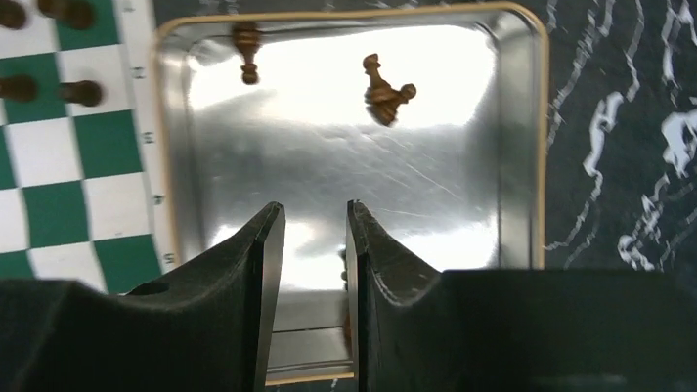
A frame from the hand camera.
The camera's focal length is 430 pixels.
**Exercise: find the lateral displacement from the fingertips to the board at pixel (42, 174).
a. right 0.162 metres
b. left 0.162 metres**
b. left 0.162 metres

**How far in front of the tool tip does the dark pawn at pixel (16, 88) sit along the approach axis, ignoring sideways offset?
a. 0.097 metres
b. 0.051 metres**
a. 0.097 metres

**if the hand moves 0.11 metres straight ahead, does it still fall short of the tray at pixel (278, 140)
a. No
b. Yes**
a. No

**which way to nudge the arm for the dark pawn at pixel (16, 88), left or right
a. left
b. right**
a. left

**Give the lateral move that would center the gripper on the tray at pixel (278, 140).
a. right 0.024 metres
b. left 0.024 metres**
b. left 0.024 metres

